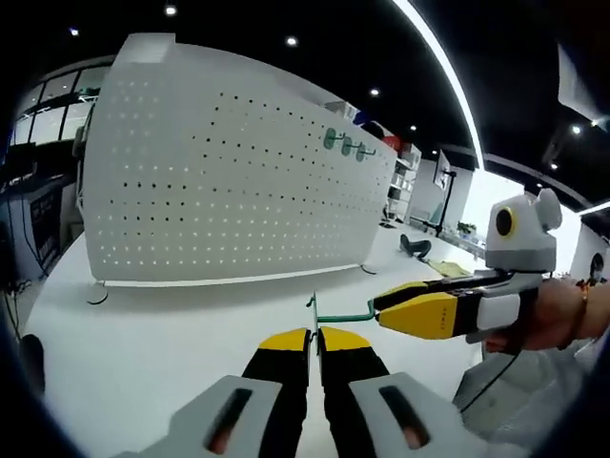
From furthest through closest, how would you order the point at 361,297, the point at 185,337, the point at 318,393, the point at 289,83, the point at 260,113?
the point at 289,83, the point at 361,297, the point at 260,113, the point at 185,337, the point at 318,393

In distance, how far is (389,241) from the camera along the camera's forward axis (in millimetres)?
1047

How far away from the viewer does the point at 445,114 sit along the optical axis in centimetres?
278.0

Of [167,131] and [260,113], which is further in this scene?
[260,113]

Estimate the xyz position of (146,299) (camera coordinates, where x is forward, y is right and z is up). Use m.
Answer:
(0.241, -0.274, -0.110)

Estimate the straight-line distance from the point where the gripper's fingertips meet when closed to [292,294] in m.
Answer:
0.28

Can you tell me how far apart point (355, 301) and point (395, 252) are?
0.55m

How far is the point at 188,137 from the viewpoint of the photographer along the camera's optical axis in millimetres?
240

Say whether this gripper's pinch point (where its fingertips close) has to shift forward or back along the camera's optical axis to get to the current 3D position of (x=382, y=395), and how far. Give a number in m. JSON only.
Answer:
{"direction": "back", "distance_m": 0.079}

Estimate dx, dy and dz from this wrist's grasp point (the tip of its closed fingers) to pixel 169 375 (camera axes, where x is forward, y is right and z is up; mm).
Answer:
(22, -162, -115)

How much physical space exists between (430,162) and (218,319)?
610.6 cm

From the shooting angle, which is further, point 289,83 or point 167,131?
point 289,83

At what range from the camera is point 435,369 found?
0.768ft

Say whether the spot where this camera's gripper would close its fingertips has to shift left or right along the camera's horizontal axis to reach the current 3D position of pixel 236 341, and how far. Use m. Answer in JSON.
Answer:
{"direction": "left", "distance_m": 0.101}

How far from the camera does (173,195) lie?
0.26m

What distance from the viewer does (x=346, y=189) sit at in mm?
468

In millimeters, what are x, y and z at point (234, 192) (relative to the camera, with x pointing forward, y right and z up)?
(320, -127, 69)

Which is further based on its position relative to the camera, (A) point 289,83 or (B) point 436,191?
(B) point 436,191

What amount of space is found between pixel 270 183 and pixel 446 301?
0.33 m

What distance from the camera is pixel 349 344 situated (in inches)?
3.12

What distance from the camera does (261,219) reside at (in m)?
0.37

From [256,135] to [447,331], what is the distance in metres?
0.35

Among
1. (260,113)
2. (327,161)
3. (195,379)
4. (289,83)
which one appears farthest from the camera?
(289,83)

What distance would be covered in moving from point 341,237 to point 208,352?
0.41m

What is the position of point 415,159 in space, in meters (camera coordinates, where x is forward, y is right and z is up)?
(4.456, 2.711, 1.895)

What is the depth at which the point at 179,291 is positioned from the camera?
296 millimetres

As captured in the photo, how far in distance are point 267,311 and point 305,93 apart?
3390 millimetres
